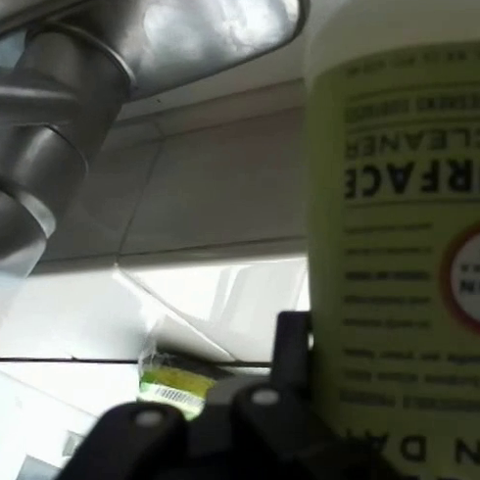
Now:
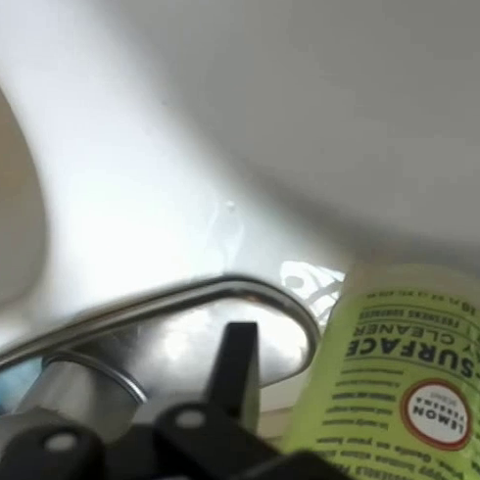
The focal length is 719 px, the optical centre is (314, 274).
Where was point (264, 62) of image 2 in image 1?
out of view
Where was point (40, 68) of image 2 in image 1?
out of view
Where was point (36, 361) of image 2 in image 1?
[19, 36]
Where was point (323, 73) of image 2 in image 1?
out of view
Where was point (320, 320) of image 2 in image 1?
out of view
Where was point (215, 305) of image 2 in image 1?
out of view
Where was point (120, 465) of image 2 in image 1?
on the gripper
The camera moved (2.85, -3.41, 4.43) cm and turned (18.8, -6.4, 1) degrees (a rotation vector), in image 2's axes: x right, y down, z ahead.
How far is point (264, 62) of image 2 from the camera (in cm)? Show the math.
Match in image 1: out of view, so can't triangulate
Estimated depth ≈ 21.3 cm
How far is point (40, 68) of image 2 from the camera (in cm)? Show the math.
Match in image 1: out of view, so can't triangulate
Estimated depth ≈ 23.0 cm
